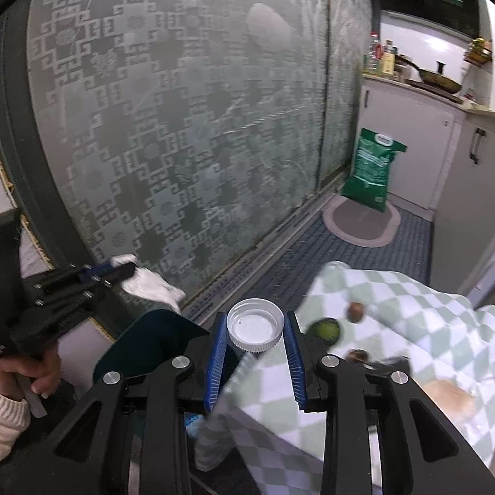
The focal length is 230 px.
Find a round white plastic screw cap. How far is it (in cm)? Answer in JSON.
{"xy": [256, 329], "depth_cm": 11.7}
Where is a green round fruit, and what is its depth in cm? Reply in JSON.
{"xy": [326, 331], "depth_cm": 18.2}
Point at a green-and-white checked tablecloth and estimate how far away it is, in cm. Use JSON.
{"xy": [427, 316], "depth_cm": 19.7}
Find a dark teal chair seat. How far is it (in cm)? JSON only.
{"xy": [149, 343], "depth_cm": 43.7}
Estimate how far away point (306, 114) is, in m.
0.669
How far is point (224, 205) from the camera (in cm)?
56.0
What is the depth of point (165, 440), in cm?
4.3
